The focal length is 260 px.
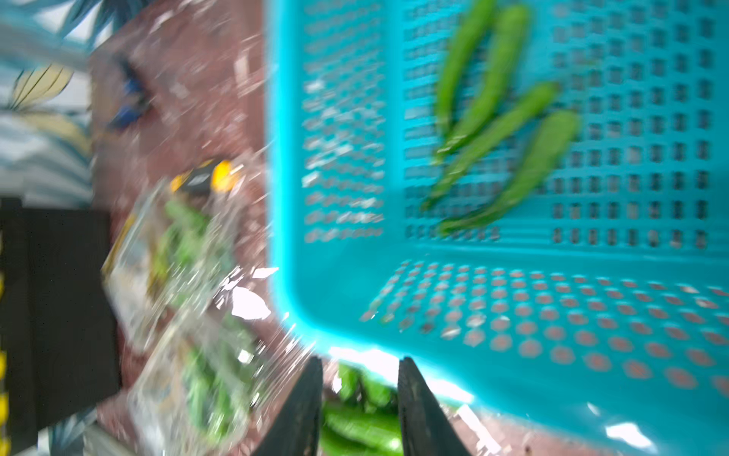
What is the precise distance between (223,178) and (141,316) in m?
0.177

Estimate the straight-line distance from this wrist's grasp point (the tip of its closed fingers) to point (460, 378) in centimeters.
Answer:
4.1

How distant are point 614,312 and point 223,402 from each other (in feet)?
1.030

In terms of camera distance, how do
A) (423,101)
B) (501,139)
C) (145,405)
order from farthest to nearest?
(145,405), (423,101), (501,139)

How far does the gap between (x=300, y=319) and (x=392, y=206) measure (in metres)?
0.115

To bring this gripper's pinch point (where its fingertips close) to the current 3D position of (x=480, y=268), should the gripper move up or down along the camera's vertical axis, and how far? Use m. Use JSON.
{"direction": "up", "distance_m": 0.022}

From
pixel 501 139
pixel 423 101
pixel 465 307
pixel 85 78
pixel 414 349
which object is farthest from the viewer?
pixel 85 78

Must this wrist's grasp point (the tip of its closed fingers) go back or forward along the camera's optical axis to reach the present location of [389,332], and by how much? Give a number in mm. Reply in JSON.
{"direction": "forward", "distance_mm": 32}

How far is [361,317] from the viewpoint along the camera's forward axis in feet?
0.460

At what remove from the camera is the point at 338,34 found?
170 millimetres

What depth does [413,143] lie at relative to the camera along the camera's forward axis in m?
0.214

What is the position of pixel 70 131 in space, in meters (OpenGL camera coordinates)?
(-0.622, 0.186, -0.550)

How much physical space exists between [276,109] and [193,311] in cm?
22.8

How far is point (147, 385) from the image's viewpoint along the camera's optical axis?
0.941ft

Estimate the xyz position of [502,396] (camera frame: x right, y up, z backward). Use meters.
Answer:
(0.054, -0.060, -0.095)

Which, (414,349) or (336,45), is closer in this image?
(414,349)

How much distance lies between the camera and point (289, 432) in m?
0.063

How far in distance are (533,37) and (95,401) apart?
743 mm

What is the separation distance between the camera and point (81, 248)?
0.445m

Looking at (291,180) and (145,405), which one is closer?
(291,180)

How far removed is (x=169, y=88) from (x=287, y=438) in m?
0.486

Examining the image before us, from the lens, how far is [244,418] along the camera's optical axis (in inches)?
9.94

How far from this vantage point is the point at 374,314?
14.2cm

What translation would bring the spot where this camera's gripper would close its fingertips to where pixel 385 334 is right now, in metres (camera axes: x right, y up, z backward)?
(0.013, 0.000, -0.030)

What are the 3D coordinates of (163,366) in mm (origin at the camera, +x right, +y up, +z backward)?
(-208, -142, -274)

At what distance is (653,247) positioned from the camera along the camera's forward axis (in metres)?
0.148

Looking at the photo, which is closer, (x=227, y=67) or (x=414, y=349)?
(x=414, y=349)
